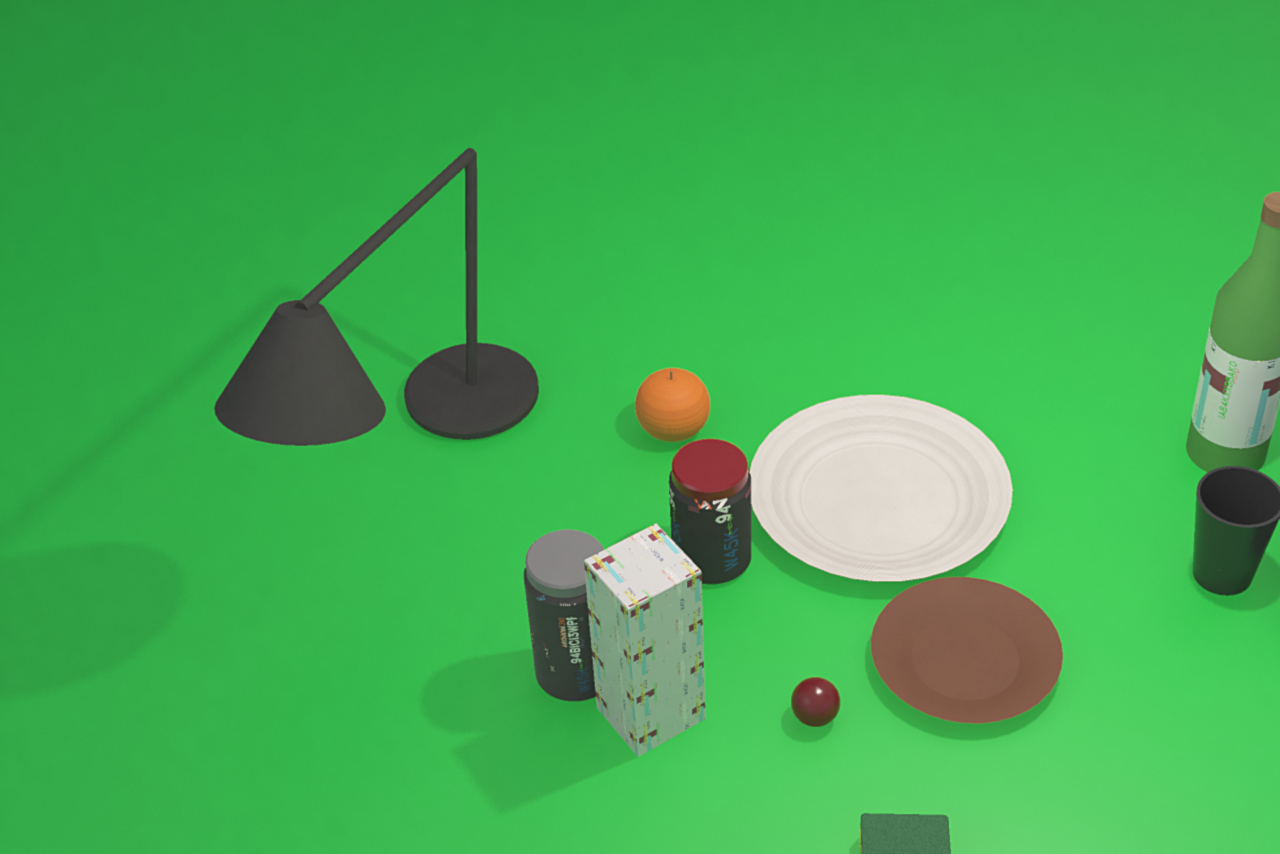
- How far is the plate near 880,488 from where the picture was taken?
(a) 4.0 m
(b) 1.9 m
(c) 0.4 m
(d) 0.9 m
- (b)
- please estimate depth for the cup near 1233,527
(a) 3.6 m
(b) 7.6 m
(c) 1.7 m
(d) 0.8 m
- (c)
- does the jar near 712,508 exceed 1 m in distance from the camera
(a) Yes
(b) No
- (a)
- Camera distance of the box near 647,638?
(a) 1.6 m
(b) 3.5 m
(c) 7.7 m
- (a)
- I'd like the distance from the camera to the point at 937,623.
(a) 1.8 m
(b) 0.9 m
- (a)
